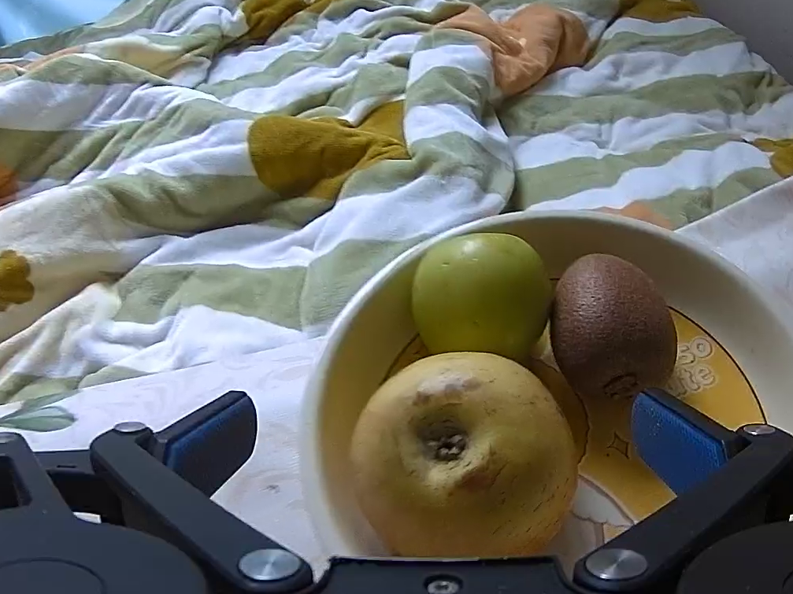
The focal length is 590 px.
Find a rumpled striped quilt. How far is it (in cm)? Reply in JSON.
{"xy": [207, 123], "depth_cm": 60.3}
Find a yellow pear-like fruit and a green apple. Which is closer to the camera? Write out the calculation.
Yellow pear-like fruit: at (465, 473), depth ≈ 14.8 cm
Green apple: at (480, 296), depth ≈ 20.7 cm
Comparison: 14.8 < 20.7
Closer to the camera: yellow pear-like fruit
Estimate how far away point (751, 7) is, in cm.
94.0
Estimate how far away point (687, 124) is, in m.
0.670
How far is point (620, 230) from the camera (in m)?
0.251
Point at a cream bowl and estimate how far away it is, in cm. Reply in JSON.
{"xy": [782, 343], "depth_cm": 21.2}
